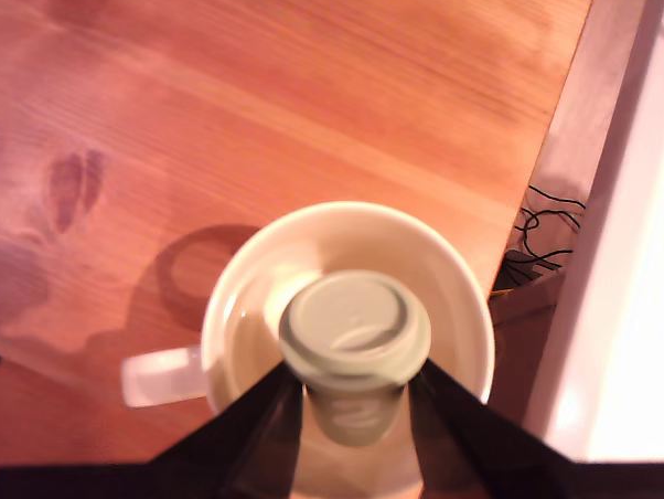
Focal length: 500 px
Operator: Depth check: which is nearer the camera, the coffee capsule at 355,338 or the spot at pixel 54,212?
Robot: For the coffee capsule at 355,338 versus the spot at pixel 54,212, closer to the camera is the coffee capsule at 355,338.
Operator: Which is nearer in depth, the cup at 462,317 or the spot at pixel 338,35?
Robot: From the camera's viewpoint, the closer of the cup at 462,317 and the spot at pixel 338,35 is the cup at 462,317.
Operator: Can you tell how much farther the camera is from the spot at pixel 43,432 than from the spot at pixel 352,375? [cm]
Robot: The additional distance from the camera to the spot at pixel 43,432, beyond the spot at pixel 352,375, is 9.7 cm.
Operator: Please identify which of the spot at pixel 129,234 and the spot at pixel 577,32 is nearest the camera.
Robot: Between the spot at pixel 129,234 and the spot at pixel 577,32, the one that comes first in depth is the spot at pixel 129,234.
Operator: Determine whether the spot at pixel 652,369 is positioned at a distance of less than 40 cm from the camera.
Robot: Yes
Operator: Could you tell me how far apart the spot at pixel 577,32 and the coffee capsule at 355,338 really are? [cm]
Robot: The 3D distance between the spot at pixel 577,32 and the coffee capsule at 355,338 comes to 23.0 cm.
